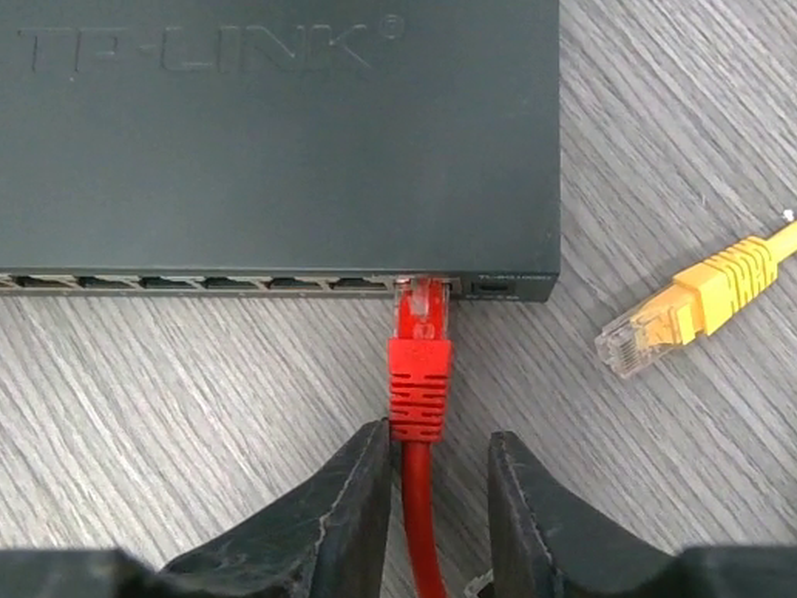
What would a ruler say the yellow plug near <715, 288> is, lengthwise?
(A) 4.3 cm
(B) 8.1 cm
(A)
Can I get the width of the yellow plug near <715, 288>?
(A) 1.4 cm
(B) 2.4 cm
(A)
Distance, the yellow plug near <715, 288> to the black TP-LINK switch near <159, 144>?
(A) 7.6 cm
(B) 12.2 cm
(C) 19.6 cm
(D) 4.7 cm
(B)
